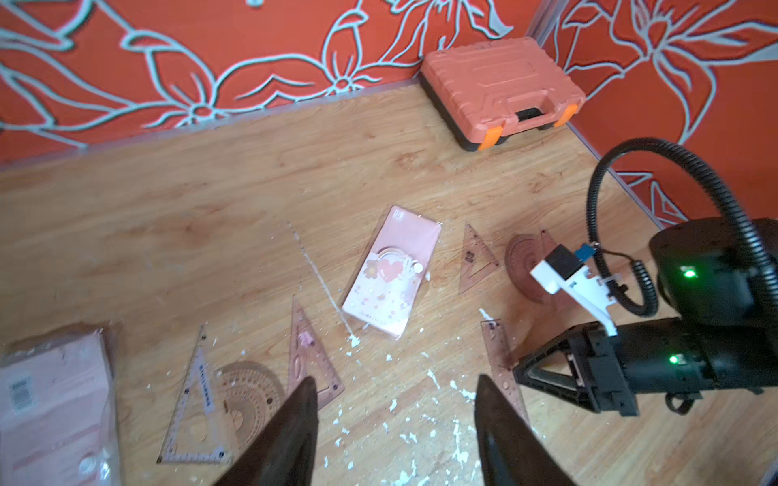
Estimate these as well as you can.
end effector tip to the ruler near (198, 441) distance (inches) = 11.2
